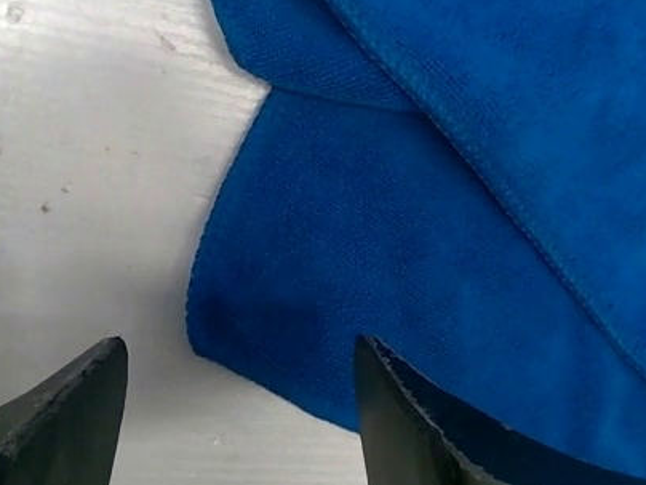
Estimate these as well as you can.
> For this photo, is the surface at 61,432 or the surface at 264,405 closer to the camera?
The surface at 61,432 is closest.
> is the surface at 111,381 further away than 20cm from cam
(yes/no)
No
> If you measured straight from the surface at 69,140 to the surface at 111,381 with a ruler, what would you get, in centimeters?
roughly 5.9cm
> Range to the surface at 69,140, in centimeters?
Looks like 14.5cm.
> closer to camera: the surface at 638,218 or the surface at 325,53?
The surface at 325,53, it seems.
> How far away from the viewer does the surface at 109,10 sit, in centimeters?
The camera is 14.2cm from the surface at 109,10.
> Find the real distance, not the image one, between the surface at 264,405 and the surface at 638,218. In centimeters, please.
Straight line: 12.1cm.
